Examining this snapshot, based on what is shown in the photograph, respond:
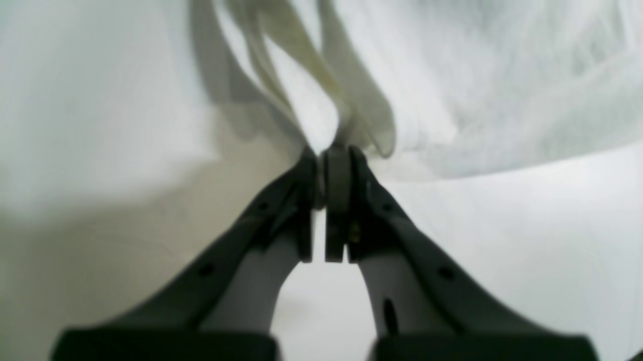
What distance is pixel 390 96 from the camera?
0.113 m

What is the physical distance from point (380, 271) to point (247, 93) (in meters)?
0.092

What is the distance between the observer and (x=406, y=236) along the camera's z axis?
0.241 feet

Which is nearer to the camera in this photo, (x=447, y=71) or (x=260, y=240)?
(x=260, y=240)

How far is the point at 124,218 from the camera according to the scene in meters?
0.119

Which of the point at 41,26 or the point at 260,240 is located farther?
the point at 41,26

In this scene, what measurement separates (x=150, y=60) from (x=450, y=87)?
0.436 ft

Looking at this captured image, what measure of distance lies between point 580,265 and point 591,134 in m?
0.066

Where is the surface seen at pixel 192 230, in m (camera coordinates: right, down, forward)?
(-0.060, 0.021, 0.121)

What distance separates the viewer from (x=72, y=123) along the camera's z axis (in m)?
0.116

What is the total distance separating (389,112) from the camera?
0.374 feet

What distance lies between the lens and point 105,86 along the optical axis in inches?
4.55

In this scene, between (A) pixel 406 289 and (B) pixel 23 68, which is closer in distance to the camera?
(A) pixel 406 289

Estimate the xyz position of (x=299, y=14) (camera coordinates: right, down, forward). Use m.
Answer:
(-0.011, -0.068, 0.109)

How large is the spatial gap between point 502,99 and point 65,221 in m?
0.205

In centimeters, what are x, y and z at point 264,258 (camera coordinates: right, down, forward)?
(-1.7, 2.1, 7.6)

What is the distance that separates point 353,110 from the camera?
4.64 inches

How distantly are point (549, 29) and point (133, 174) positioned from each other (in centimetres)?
20.2

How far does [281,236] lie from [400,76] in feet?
0.278

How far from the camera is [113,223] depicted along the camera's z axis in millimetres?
119

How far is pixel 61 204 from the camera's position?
11.8cm
